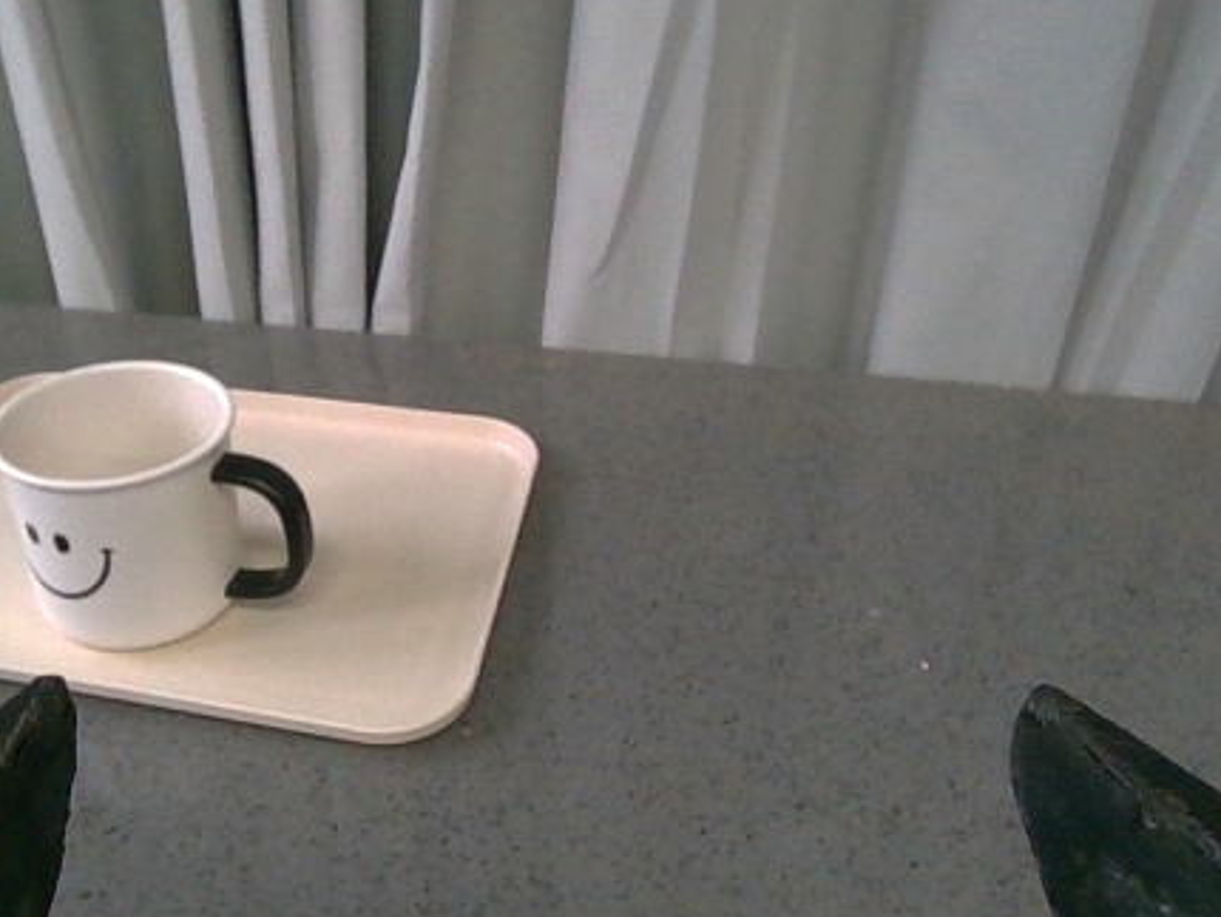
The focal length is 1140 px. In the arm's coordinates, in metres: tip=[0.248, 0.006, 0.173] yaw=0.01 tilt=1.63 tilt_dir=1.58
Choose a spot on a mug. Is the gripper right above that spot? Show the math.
Mug: pixel (115, 506)
Spot straight below the gripper: below the picture
Gap right in the picture ≈ -0.130 m
Gap up in the picture ≈ 0.271 m
Picture right, in the arm's axes = (cos(yaw), sin(yaw)) = (cos(0.01), sin(0.01)) = (1.000, 0.010)
Picture up, in the arm's axes = (-sin(yaw), cos(yaw)) = (-0.010, 1.000)
Move = gap right * picture right + gap up * picture up = -0.130 * (1.000, 0.010) + 0.271 * (-0.010, 1.000) = (-0.133, 0.270) m
New position = tip + move = (0.248, 0.006) + (-0.133, 0.270) = (0.115, 0.276) m
Distance to move = sqrt((-0.133)^2 + 0.270^2) = 0.301 m
Lined up (within 0.02 m)? 0.301 >= 0.02, so no
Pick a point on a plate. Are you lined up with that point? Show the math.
Plate: pixel (393, 594)
Spot straight below the gripper: below the picture
Gap right in the picture ≈ -0.038 m
Gap up in the picture ≈ 0.324 m
Picture right, in the arm's axes = (cos(yaw), sin(yaw)) = (cos(0.01), sin(0.01)) = (1.000, 0.010)
Picture up, in the arm's axes = (-sin(yaw), cos(yaw)) = (-0.010, 1.000)
Move = gap right * picture right + gap up * picture up = -0.038 * (1.000, 0.010) + 0.324 * (-0.010, 1.000) = (-0.041, 0.324) m
New position = tip + move = (0.248, 0.006) + (-0.041, 0.324) = (0.207, 0.330) m
Distance to move = sqrt((-0.041)^2 + 0.324^2) = 0.327 m
Lined up (within 0.02 m)? 0.327 >= 0.02, so no
